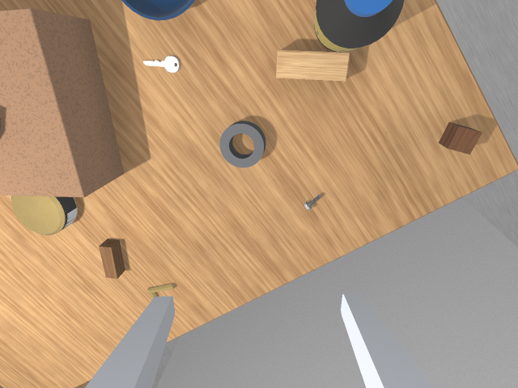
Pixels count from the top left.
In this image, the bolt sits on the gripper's right.
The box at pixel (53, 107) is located thirty-three centimetres from the end effector's fingertips.
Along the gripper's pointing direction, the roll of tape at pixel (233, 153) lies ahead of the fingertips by twenty-nine centimetres.
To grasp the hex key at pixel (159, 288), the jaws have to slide left.
